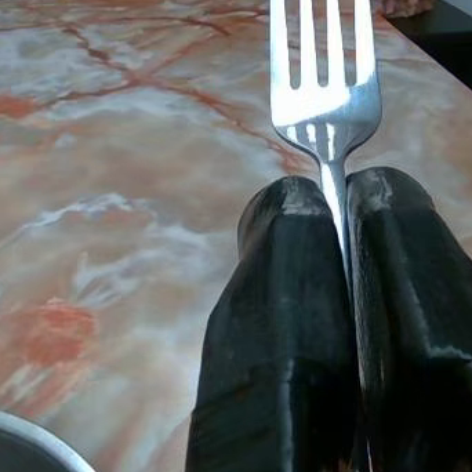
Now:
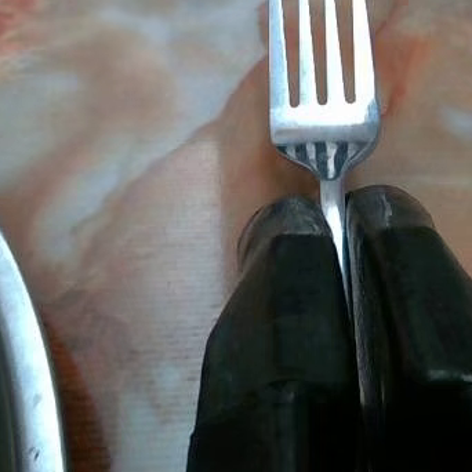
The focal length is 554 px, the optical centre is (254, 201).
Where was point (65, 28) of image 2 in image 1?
[115, 344]
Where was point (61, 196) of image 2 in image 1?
[127, 458]
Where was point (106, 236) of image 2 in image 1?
out of view
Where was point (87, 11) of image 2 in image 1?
[126, 330]
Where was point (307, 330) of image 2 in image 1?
on the gripper
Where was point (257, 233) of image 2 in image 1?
on the gripper
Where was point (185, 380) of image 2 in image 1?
out of view
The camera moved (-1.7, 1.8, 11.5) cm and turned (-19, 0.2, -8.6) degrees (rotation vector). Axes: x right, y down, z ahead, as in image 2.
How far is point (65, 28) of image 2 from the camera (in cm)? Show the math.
Same point in image 1: (115, 344)
Lens distortion: small
With the camera's turn undone = (115, 344) rotated by (19, -0.2, 8.6) degrees = (110, 136)
Disparity in y = 136 − 28 = 108 px
Pixels from centre = 136 − 201 = -65 px
Depth = (focal length × move down − pixels from centre × move ahead) / disparity = (554 × 1.8 − (-65) × 11.5) / 108 = (997.2 − (-747.5)) / 108 = 1744.7 / 108 = 16.2 cm
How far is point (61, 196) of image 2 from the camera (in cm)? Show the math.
Same point in image 1: (127, 458)
Lens distortion: small
With the camera's turn undone = (127, 458) rotated by (19, -0.2, 8.6) degrees = (115, 239)
Disparity in x = 115 − 61 = 54 px
Pixels from centre = 115 − 254 = -139 px
Depth = (focal length × move right − pixels from centre × move ahead) / disparity = (554 × (-1.7) − (-139) × 11.5) / 54 = (-941.8 − (-1598.5)) / 54 = 656.7 / 54 = 12.2 cm
